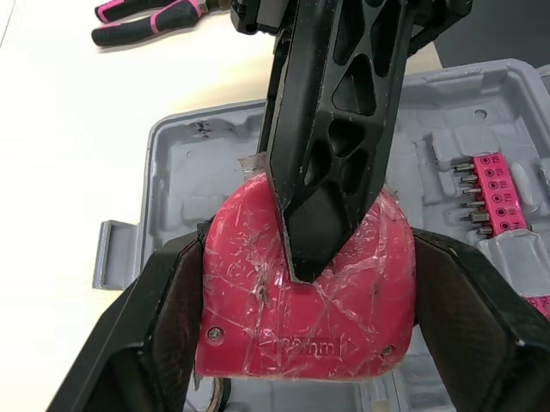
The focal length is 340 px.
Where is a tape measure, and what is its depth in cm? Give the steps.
Pixel: (259, 299)
Edge pixels: (204, 272), (416, 290)
Apparent size = √((416 − 204)² + (290 − 272)²) = 213 px
Real size ≈ 5.5 cm
Distance = focal length × real size ÷ apparent size = 340 × 5.5 ÷ 213 = 8.8 cm
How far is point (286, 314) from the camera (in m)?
0.086
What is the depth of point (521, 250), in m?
0.166
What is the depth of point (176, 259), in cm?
7.7
